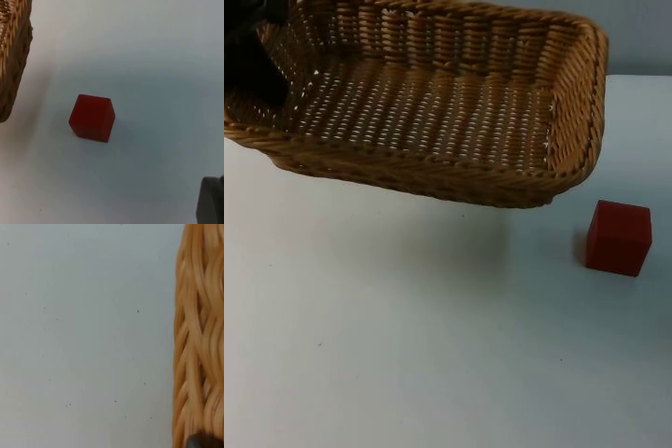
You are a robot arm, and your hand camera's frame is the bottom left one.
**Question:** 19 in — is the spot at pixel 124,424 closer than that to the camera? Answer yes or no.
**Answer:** Yes.

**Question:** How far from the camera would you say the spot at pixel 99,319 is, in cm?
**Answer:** 29.0

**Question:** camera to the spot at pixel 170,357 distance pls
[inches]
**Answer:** 12.4

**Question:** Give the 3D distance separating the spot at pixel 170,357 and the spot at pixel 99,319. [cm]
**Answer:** 6.3

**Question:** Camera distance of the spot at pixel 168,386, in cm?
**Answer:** 30.9

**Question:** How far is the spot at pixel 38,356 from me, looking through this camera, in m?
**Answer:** 0.263

